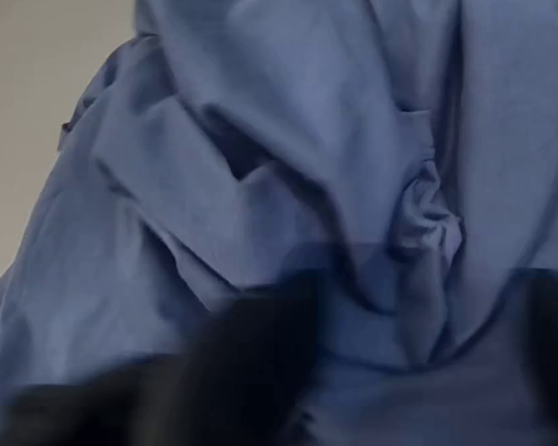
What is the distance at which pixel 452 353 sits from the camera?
0.124 m

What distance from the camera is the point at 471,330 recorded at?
11.9cm

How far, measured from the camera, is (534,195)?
111 mm

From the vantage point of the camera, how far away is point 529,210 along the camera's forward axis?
112 millimetres

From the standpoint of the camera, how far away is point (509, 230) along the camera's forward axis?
0.114 metres

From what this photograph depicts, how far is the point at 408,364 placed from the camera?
128 mm

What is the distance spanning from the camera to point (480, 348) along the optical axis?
0.391 ft
